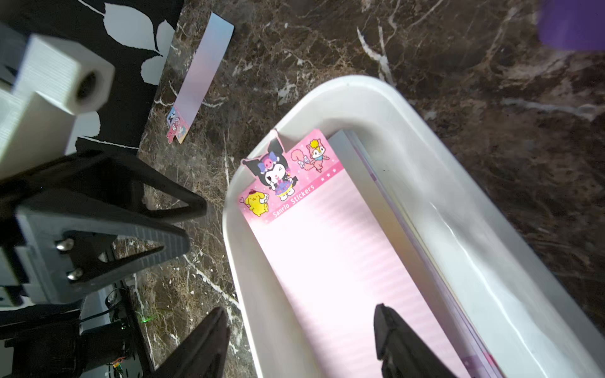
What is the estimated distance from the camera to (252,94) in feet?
0.949

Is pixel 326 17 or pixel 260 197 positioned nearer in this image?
pixel 260 197

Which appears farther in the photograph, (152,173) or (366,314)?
(152,173)

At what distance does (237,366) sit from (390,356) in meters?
0.241

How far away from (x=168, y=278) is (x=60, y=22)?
0.484 metres

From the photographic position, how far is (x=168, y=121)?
0.427 meters

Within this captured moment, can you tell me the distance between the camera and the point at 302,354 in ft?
0.563

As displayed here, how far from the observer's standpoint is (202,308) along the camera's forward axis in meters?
0.300

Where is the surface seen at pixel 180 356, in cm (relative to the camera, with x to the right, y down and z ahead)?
(-3.7, 4.7, 6.5)

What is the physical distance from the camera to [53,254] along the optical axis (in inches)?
4.70

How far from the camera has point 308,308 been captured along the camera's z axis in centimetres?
16.9

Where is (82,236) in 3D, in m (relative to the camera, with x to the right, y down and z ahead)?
(-0.145, 0.026, 0.141)

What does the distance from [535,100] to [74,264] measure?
29.5 centimetres

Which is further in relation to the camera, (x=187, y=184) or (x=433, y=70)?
(x=187, y=184)

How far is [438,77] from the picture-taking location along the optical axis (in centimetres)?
16.4

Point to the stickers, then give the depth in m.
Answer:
(327, 261), 0.160 m

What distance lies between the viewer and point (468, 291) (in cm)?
14.0

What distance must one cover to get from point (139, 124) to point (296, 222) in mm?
581
